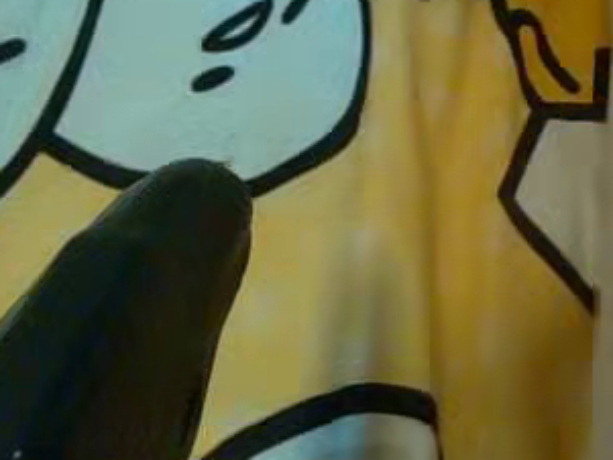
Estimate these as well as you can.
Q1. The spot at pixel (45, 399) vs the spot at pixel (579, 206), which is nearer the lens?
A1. the spot at pixel (45, 399)

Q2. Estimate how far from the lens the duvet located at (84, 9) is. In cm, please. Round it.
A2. approximately 24cm

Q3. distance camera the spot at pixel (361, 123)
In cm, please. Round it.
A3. approximately 22cm

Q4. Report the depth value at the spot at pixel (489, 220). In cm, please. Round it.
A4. approximately 21cm

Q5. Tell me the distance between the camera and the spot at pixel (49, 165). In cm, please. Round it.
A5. approximately 22cm

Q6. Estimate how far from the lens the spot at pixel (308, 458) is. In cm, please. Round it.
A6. approximately 18cm

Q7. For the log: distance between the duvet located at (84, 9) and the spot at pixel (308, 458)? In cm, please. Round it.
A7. approximately 14cm

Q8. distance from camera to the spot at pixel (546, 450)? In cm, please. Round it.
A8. approximately 19cm

